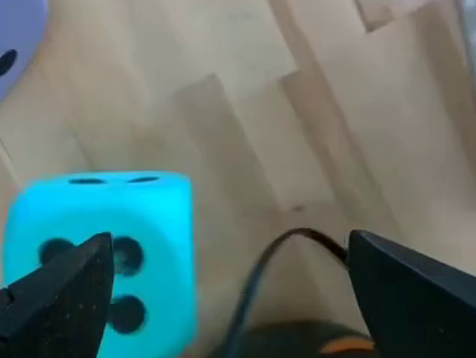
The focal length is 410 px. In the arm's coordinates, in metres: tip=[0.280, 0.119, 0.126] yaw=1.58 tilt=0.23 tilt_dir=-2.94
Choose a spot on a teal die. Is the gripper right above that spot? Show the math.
Teal die: at (130, 204)
Where the gripper would land: (230, 188)
Error right in the picture ≈ -0.042 m
Error up in the picture ≈ 0.003 m
Picture right, in the arm's axes = (cos(yaw), sin(yaw)) = (cos(1.58), sin(1.58)) = (-0.009, 1.000)
Picture up, in the arm's axes = (-sin(yaw), cos(yaw)) = (-1.000, -0.009)
Move = error right × picture right + error up × picture up = -0.042 × (-0.009, 1.000) + 0.003 × (-1.000, -0.009) = (-0.003, -0.042) m
Target = tip + move = (0.280, 0.119) + (-0.003, -0.042) = (0.277, 0.077) m
Length of the move = √((-0.003)² + (-0.042)²) = 0.042 m
Lined up (within 0.02 m)? 0.042 ≥ 0.02, so no
